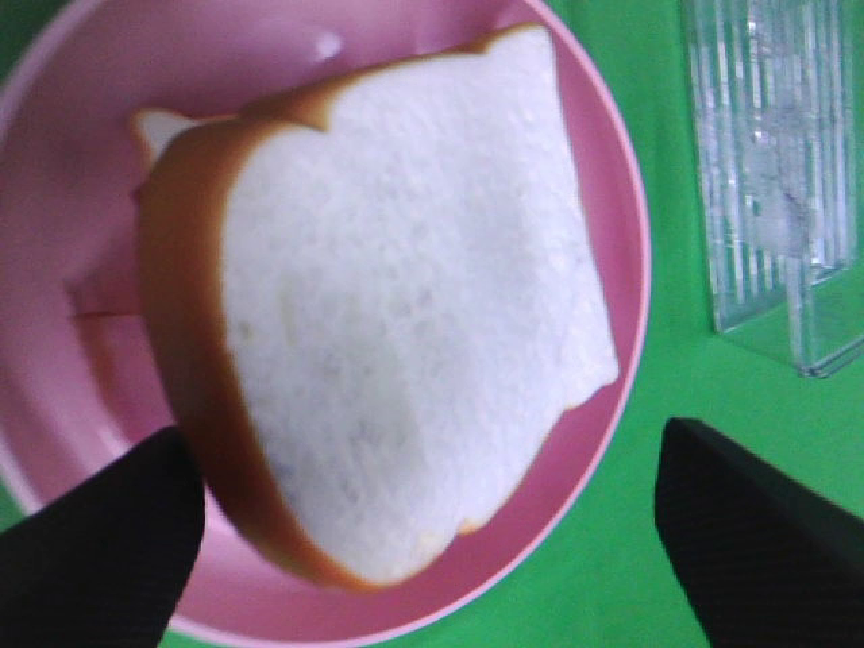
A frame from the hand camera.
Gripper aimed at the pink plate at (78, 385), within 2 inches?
no

